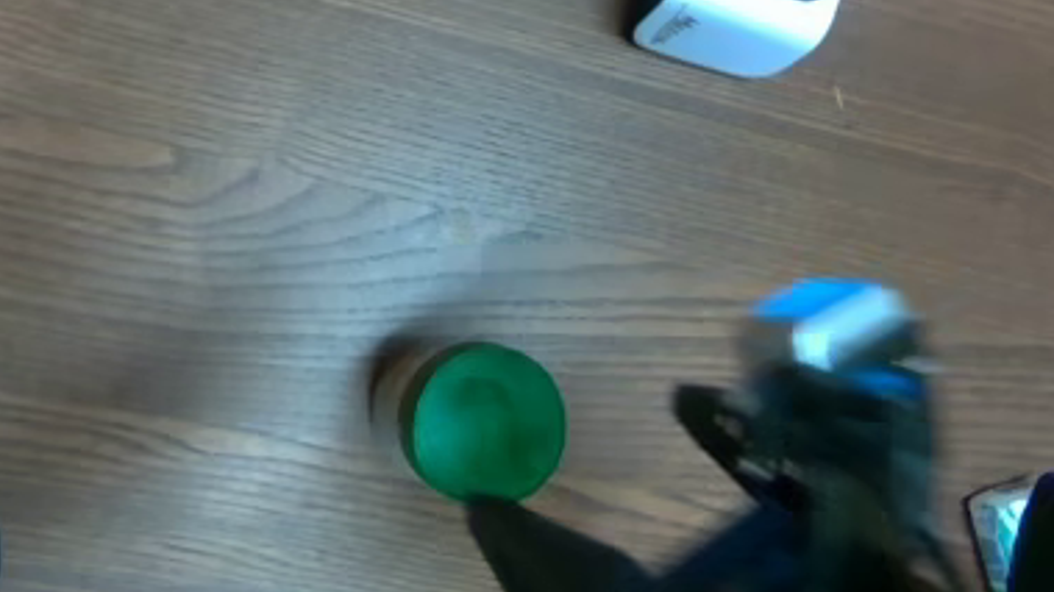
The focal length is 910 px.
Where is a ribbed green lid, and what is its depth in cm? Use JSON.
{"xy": [482, 418], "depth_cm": 36.5}
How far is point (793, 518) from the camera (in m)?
0.252
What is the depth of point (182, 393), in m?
0.417
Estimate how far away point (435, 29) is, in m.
0.470
